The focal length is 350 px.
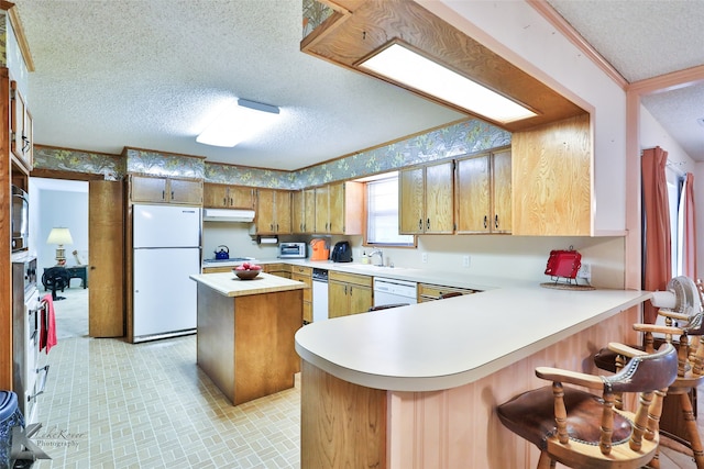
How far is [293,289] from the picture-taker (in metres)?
2.98

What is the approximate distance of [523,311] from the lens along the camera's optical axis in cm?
182

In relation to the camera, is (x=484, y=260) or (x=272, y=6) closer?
(x=272, y=6)

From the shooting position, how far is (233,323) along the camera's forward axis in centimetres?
274

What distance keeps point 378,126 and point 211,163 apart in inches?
113

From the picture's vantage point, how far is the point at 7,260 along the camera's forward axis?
1669 mm

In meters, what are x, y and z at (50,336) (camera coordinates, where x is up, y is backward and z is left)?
(-0.72, -2.45, 2.12)

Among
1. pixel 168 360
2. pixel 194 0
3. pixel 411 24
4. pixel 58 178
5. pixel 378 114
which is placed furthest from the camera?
pixel 58 178

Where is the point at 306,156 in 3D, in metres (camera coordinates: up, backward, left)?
(1.07, -4.79, 0.63)

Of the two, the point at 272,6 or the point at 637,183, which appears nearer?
the point at 272,6

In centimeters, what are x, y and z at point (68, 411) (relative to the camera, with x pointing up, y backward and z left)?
(-132, -259, 211)

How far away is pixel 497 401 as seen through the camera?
1359mm

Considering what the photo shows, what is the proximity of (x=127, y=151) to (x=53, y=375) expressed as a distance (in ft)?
8.42

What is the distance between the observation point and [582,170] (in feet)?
6.92

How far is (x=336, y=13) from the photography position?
1.16 metres

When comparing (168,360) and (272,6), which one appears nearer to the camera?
(272,6)

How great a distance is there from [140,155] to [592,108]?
468cm

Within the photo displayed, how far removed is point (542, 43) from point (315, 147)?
9.76 ft

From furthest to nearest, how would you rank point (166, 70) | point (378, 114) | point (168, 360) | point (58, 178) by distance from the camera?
1. point (58, 178)
2. point (168, 360)
3. point (378, 114)
4. point (166, 70)

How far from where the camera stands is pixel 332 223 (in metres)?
4.96

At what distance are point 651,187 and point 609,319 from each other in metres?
1.16

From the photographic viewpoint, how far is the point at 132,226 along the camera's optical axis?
13.8ft

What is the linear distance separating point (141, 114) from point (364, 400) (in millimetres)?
3173
